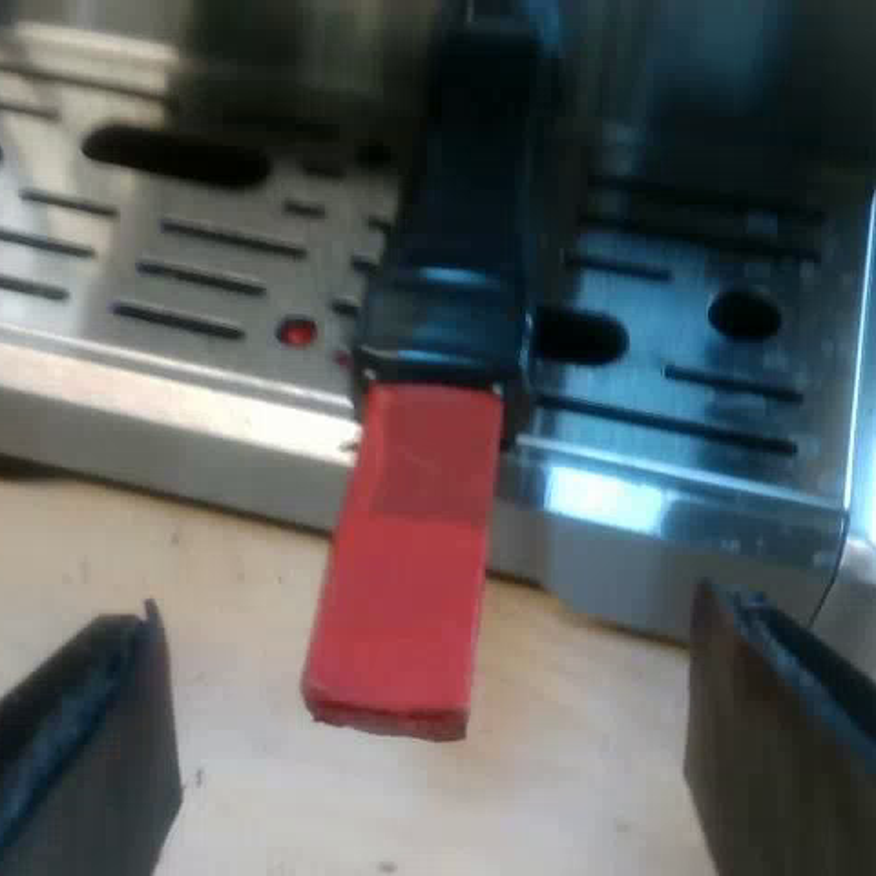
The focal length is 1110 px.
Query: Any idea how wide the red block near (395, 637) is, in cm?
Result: Around 2.0 cm, I'd say.
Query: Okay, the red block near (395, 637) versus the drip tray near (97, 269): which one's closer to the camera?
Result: Should be the red block.
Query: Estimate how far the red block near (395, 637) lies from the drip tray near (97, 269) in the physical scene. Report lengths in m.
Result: That's roughly 0.198 m.
